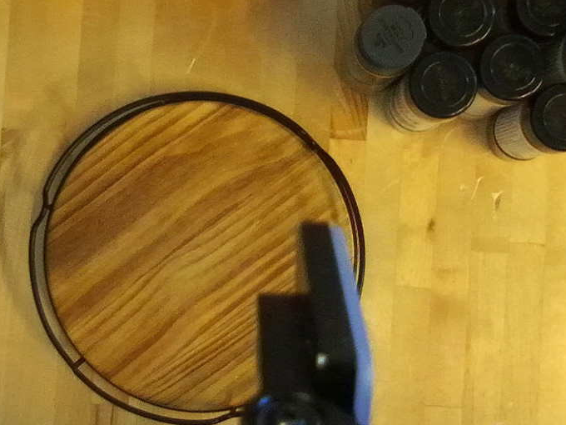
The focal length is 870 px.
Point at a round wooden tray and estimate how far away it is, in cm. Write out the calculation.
Pixel: (184, 188)
Endpoints: (71, 367), (297, 126)
Size in the image = sqrt((297 - 71)^2 + (367 - 126)^2) = 330 px
Real size: about 24.5 cm
Depth = focal length * real size / size in the image = 870 * 24.5 / 330 = 64.6 cm
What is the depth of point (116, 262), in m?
0.648
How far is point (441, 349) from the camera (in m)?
0.667
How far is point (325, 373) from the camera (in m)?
0.111
